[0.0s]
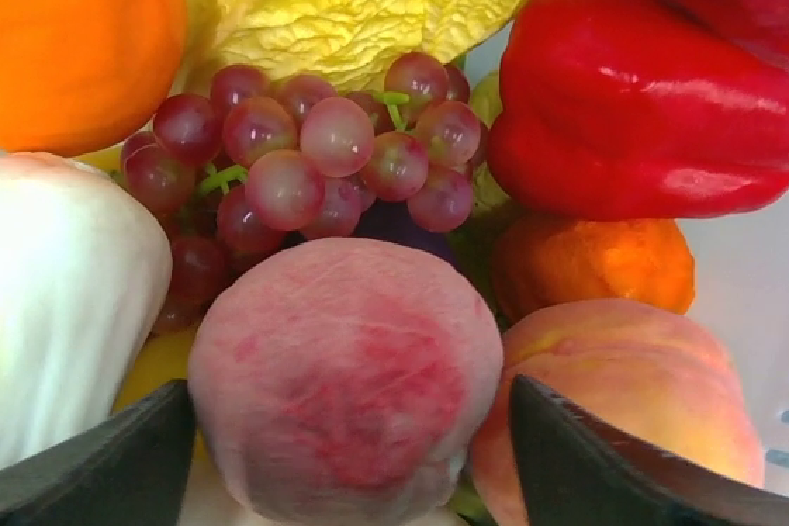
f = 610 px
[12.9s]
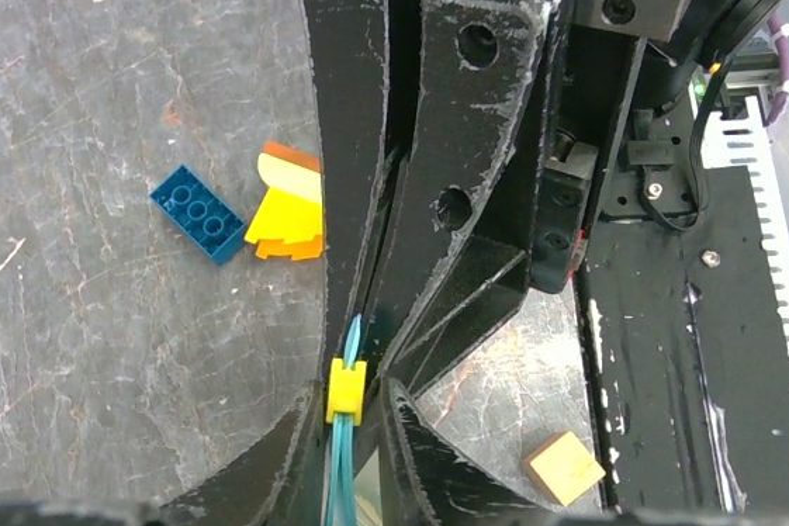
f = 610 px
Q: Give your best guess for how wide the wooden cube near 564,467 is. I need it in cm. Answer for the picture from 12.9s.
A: 3.3
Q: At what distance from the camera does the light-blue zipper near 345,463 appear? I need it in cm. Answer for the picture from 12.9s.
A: 13.7
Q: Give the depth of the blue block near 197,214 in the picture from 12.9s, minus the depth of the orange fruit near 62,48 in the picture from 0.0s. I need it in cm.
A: 28.2
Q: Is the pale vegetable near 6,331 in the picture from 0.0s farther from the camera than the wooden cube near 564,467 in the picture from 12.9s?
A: Nope
